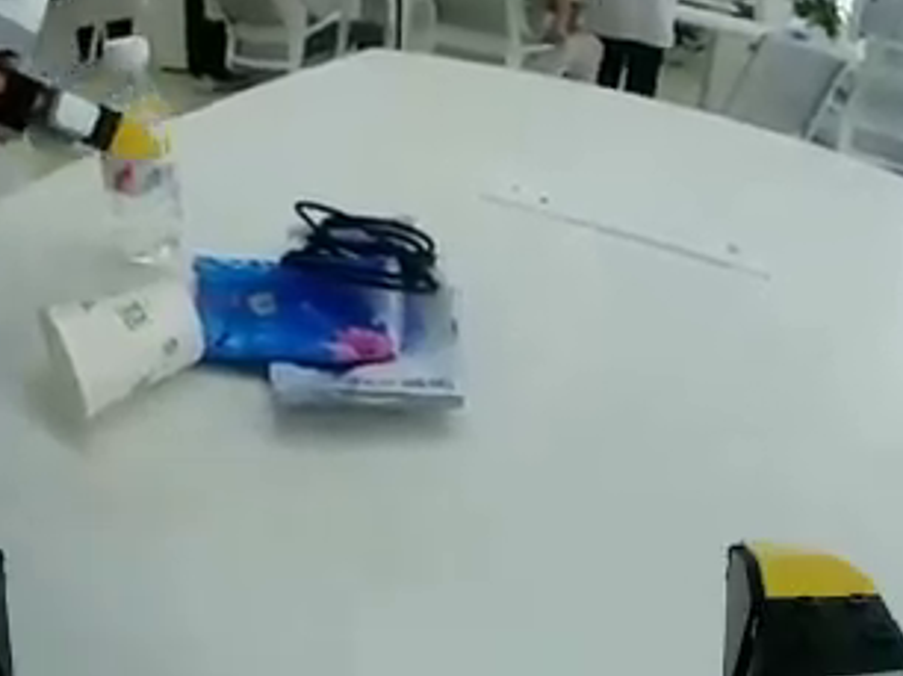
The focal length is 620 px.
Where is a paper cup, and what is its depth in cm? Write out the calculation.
Location: (122, 343)
Endpoints: (112, 297), (140, 388)
Span in the image = √((140 - 112)² + (388 - 297)²) = 95 px
Physical span ≈ 5.3 cm
Depth = focal length × physical span / span in the image = 620 × 5.3 / 95 = 34.6 cm
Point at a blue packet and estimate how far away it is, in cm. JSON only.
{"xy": [267, 314], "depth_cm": 39.2}
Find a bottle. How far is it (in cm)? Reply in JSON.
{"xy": [140, 169], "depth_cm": 43.5}
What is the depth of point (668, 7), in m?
2.312
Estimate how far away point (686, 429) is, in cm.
33.0
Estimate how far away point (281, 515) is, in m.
0.285
